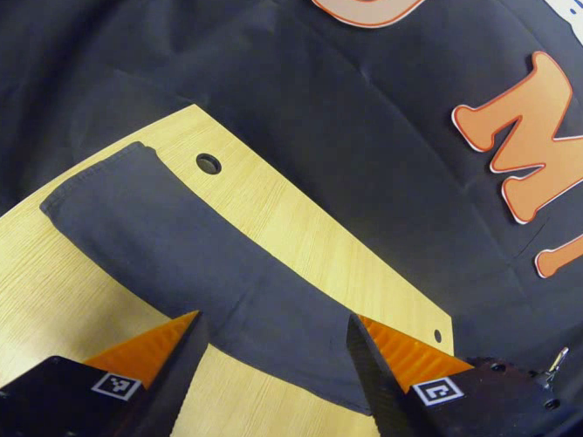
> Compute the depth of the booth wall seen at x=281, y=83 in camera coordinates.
54.2 cm.
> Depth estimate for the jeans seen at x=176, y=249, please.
36.4 cm.
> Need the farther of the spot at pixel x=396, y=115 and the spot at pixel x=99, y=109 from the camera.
The spot at pixel x=99, y=109.
